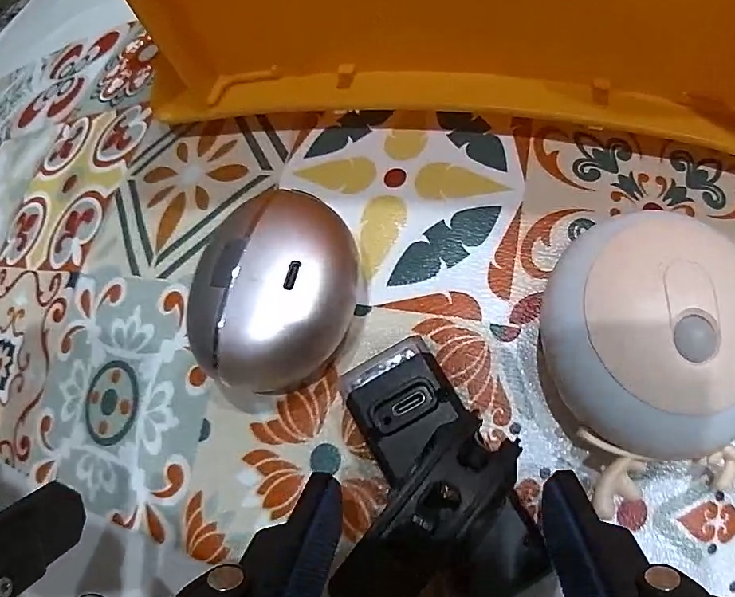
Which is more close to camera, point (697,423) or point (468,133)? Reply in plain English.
Looks like point (697,423).
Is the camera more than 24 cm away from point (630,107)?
Nope.
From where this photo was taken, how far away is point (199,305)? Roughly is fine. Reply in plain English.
14 cm from the camera.
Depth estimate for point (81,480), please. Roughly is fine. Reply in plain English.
Approximately 16 cm.
